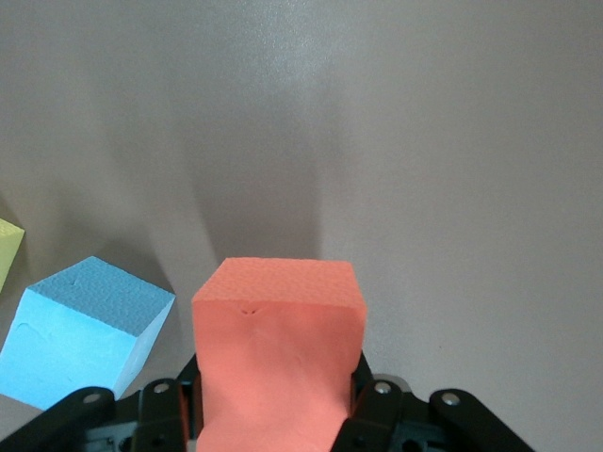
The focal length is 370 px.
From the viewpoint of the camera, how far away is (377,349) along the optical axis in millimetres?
249

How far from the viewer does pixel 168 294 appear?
23.7cm

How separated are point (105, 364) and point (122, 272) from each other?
6.5 cm

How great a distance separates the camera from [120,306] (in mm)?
200

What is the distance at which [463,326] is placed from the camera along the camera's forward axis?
0.25 m

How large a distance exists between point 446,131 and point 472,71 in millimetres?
38

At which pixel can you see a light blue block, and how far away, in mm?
(83, 328), 181 mm

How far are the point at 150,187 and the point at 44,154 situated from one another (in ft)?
0.22

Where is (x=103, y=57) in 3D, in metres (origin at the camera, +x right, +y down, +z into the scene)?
(-0.119, -0.101, 0.213)

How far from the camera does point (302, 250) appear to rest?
0.24m

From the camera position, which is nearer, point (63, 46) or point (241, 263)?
point (241, 263)

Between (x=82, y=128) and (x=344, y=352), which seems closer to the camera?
(x=344, y=352)

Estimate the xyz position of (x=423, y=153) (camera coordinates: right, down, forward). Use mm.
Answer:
(73, -47, 225)

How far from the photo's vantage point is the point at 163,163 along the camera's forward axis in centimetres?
22.4

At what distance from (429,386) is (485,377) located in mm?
40

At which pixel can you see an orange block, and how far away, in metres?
(278, 340), 0.122 metres

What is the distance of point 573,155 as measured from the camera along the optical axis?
8.88 inches

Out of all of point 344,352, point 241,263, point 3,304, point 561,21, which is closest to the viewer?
point 344,352

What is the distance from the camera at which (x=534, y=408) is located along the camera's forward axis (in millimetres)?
258
